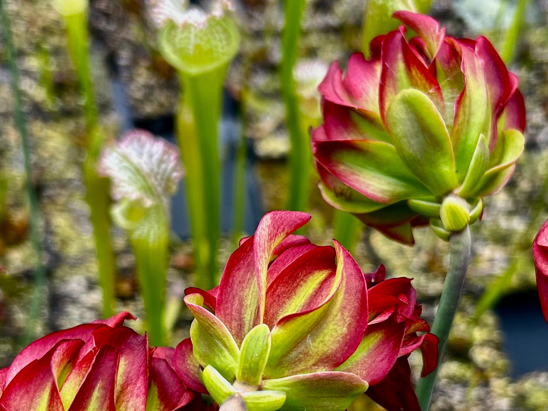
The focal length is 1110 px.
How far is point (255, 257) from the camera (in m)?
0.31
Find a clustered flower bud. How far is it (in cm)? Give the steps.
Pixel: (303, 339)
Edge pixels: (194, 323), (435, 360)
Apparent size = √((435 − 194)² + (360 − 323)²) = 244 px
Actual size ≈ 6.9 cm
Distance from the camera = focal length × actual size / apparent size = 1110 × 6.9 / 244 = 31.4 cm
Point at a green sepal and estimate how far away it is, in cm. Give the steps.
Pixel: (422, 140)
Edge pixels: (400, 91), (446, 193)
Apparent size = √((446 − 400)² + (193 − 91)²) = 112 px
Actual size ≈ 3.4 cm
Distance from the camera = focal length × actual size / apparent size = 1110 × 3.4 / 112 = 33.7 cm
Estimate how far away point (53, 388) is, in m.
0.31
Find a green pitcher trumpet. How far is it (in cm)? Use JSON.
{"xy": [198, 100], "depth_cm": 49.3}
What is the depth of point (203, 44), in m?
0.47
